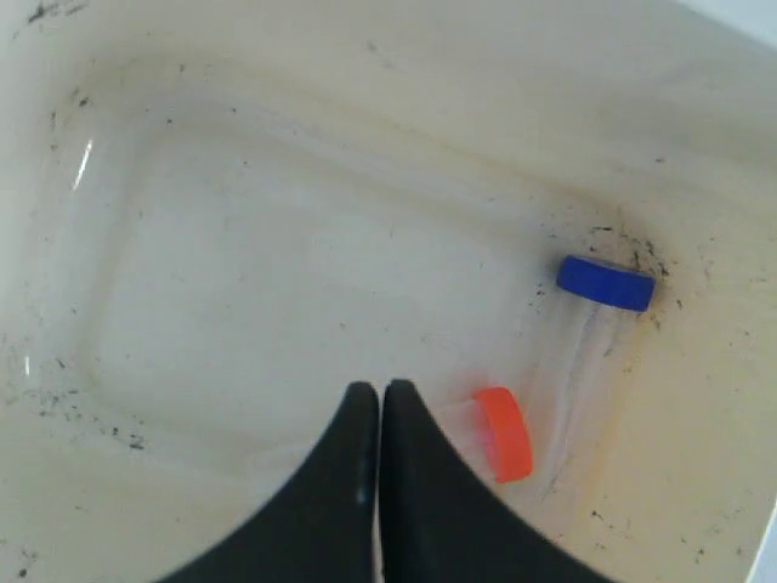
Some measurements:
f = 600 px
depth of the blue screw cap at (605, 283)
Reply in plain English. The blue screw cap at (605, 283) sits about 23.7 centimetres away.
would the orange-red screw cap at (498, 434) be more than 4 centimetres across No.
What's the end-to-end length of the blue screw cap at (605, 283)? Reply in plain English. Around 3.7 centimetres, longest side.
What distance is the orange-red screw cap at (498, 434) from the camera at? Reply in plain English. Around 24.3 centimetres.
